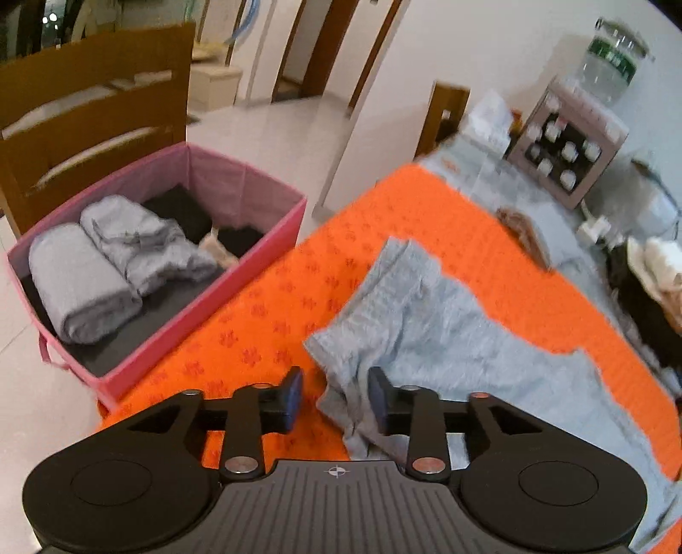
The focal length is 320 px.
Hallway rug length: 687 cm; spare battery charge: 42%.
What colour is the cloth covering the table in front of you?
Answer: The cloth covering the table is orange.
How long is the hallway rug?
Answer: 687 cm
How far is the spot seen at x=426, y=320 from where the picture was taken in metres? Digits only.
Answer: 0.189
How far is it from the pink box seen at x=256, y=252 over to the spot seen at x=426, y=320 in metres? Digits only.
Answer: 0.250
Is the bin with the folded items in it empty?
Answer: No, there are folded cloth items inside it.
The spot at pixel x=86, y=368 is how far from the spot at pixel x=301, y=185 in metres? Digits only.
Answer: 1.584
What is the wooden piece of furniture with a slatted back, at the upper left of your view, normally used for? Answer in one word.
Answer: Sitting
The pink box seen at x=256, y=252 is it farther from camera than the spot at pixel x=412, y=116? True or false?
Answer: false
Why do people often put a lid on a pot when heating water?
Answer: A lid traps the heat, so the water boils faster.
